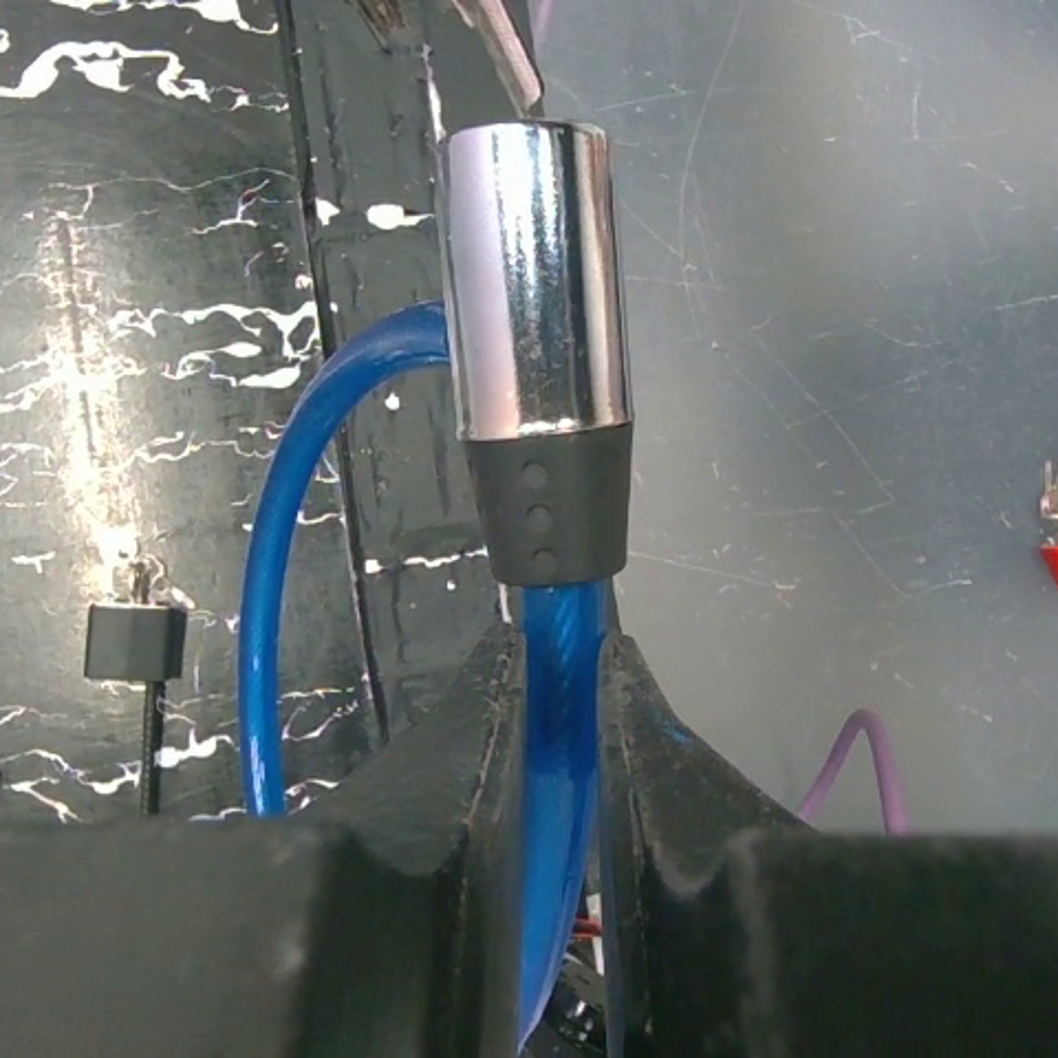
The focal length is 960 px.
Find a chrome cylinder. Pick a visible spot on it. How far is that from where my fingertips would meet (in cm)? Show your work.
Where the fingertips would meet: pixel (560, 652), depth ≈ 14.9 cm
Chrome cylinder: pixel (532, 243), depth ≈ 11.9 cm
Ahead = object depth − fingertip depth = 11.9 − 14.9 = -3.0 cm
Right of the fingertips ≈ -0.3 cm
Down from the fingertips ≈ -5.4 cm
Total distance = √(ahead² + right² + down²) = √((-3.0)² + (-0.3)² + (-5.4)²) = 6.2 cm
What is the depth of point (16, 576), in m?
0.402
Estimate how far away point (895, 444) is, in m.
0.512
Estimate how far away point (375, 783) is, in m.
0.087
